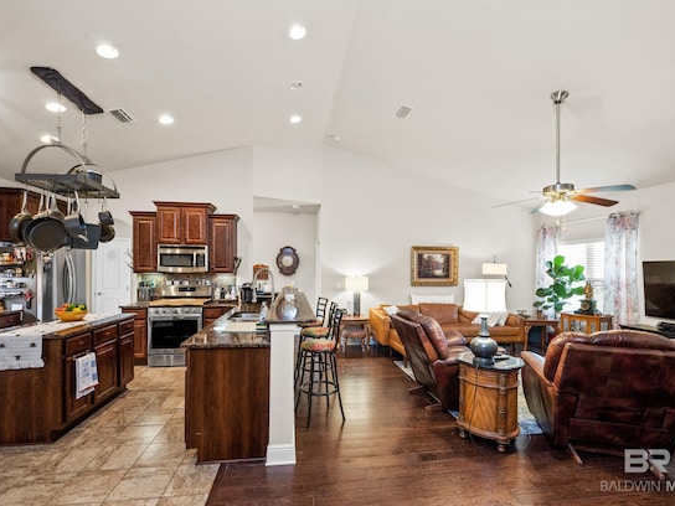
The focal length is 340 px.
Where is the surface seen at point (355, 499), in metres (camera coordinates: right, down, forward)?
(0.11, 1.58, 2.21)

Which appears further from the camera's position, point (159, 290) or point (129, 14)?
point (159, 290)

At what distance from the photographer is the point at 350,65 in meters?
3.97

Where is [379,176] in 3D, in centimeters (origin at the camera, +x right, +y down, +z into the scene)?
(83, -153, 692)

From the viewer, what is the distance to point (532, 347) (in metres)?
6.71

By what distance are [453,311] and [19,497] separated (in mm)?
5938

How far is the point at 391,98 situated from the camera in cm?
442

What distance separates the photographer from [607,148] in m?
4.25

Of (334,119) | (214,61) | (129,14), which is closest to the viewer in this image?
(129,14)

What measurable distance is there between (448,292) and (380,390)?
3.43 metres

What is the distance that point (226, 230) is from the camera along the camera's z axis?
5762 mm

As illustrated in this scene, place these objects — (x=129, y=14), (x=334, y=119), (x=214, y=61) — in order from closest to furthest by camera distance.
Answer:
(x=129, y=14) < (x=214, y=61) < (x=334, y=119)

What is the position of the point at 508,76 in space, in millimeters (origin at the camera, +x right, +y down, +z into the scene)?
(1699, -1765, 3468)

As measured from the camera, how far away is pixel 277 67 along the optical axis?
3.69 m

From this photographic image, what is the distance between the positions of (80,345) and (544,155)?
5874 mm

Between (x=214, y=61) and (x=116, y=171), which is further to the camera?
(x=116, y=171)

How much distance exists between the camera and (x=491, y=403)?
2.84 m

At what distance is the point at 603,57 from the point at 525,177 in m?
2.92

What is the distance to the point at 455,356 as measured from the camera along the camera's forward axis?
139 inches

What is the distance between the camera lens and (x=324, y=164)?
672 centimetres

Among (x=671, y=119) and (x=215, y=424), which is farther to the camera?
(x=671, y=119)

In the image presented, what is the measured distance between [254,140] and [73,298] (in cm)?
412

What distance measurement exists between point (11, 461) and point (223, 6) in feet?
12.5
